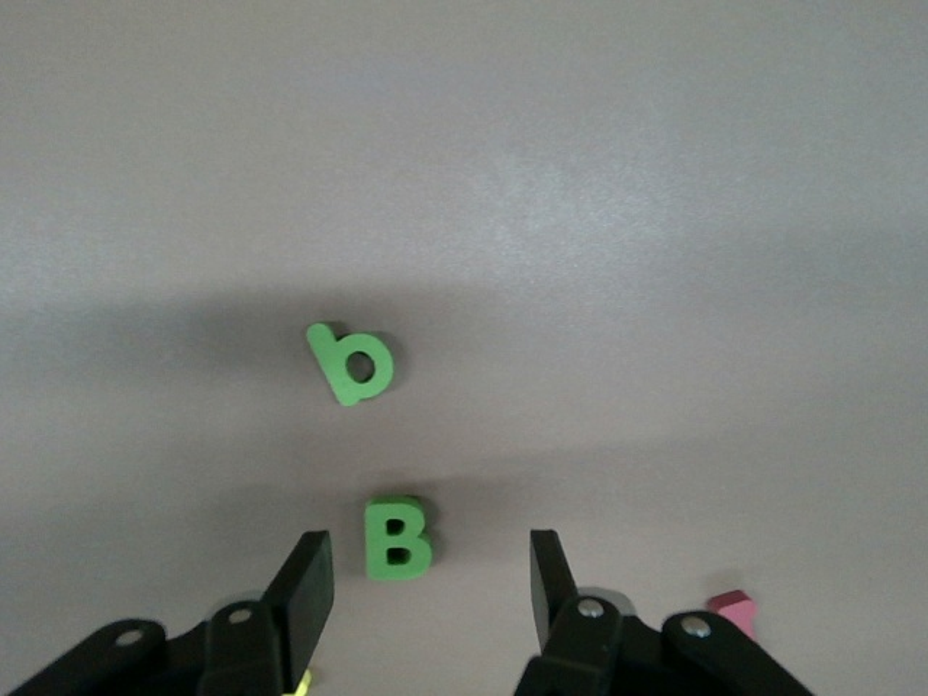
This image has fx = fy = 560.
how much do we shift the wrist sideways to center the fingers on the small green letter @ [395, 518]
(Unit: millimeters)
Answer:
16mm to the left.
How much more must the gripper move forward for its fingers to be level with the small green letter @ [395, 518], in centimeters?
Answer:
4.6cm.
